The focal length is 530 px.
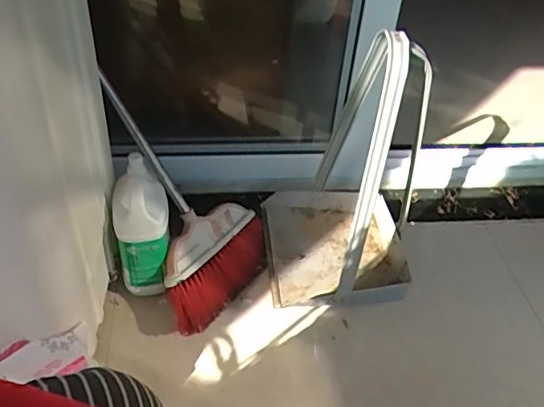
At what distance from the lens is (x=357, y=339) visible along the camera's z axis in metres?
0.990

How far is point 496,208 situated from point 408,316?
1.466 ft

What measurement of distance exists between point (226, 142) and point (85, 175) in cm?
41.8

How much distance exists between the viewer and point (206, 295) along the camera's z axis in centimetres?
96.3

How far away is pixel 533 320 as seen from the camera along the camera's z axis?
40.67 inches

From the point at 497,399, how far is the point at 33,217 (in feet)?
2.628

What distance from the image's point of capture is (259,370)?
93.4 centimetres

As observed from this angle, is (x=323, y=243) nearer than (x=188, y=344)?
No

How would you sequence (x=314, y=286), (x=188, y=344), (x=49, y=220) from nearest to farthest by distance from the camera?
(x=49, y=220), (x=188, y=344), (x=314, y=286)

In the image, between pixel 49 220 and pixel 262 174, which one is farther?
pixel 262 174

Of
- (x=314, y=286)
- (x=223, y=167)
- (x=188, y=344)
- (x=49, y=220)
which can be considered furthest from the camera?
(x=223, y=167)

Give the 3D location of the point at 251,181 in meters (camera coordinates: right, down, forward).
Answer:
(-0.047, -0.051, 1.240)

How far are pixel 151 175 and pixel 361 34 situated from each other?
485 mm

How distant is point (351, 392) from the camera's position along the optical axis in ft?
3.140

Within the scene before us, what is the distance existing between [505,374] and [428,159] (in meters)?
0.566

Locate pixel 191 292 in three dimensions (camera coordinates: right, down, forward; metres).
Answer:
(-0.142, 0.157, 0.940)

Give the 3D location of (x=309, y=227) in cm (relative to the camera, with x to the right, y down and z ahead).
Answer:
(8.2, 5.4, 117.3)

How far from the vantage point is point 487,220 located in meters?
1.239

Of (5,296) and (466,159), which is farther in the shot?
(466,159)

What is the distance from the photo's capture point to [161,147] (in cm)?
120.5

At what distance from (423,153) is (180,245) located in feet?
2.261

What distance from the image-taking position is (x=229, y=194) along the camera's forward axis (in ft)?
4.097

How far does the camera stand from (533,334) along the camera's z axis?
3.292 feet
